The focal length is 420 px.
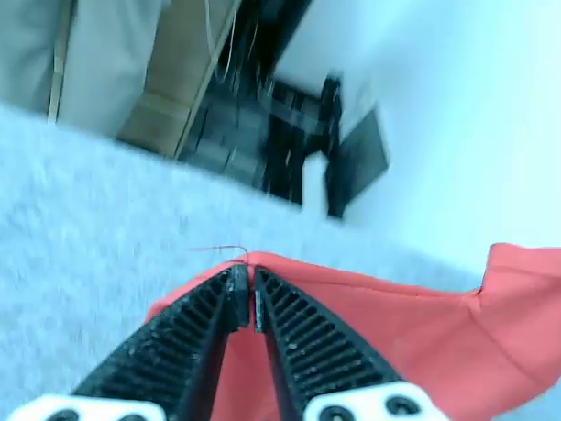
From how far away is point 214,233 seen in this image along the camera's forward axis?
489mm

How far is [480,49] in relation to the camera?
875 millimetres

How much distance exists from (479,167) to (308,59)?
2.582ft

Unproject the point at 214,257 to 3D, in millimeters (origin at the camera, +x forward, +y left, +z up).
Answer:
(469, 75, -53)

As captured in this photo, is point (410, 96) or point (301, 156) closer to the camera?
point (410, 96)

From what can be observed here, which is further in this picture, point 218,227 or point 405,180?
point 405,180

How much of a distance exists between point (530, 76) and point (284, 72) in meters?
0.855

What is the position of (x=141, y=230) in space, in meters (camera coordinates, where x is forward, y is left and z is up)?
(0.455, 0.153, -0.022)

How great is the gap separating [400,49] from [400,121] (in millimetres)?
196

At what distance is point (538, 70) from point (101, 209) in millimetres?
760

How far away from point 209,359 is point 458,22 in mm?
1029

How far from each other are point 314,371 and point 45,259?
0.389 meters

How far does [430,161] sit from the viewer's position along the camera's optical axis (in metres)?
0.983

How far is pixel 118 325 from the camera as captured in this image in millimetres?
387

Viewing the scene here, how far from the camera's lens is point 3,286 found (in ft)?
1.212

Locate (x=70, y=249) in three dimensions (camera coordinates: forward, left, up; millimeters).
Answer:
(413, 211, -39)

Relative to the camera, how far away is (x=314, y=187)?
4.446 feet

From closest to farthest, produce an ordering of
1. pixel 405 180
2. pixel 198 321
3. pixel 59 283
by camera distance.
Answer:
1. pixel 198 321
2. pixel 59 283
3. pixel 405 180

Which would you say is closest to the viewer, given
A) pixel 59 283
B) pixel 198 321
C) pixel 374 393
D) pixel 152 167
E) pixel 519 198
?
pixel 374 393

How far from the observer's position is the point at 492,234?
0.821 meters

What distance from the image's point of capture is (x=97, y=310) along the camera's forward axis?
0.387 metres

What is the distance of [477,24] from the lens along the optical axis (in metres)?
0.885
